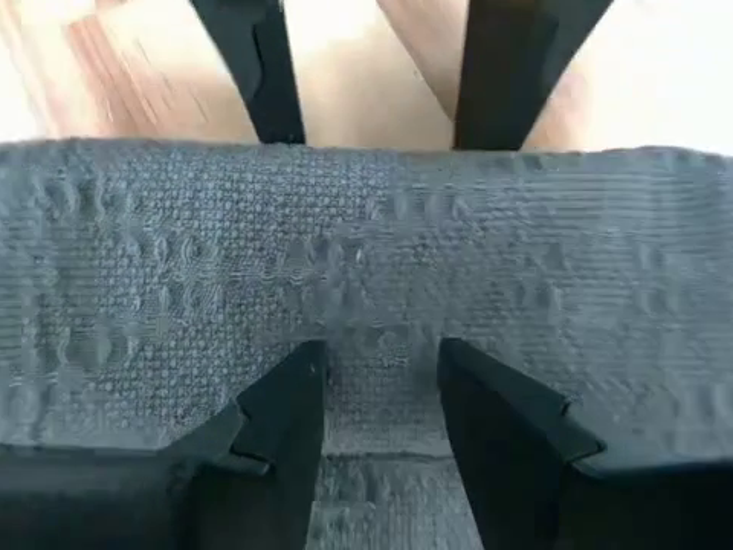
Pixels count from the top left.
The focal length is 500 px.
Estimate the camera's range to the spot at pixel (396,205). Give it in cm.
11.2 cm
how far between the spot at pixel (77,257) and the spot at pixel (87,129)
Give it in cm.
4.0 cm
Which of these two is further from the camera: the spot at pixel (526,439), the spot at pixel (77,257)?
the spot at pixel (77,257)
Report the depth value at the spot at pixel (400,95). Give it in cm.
12.9 cm
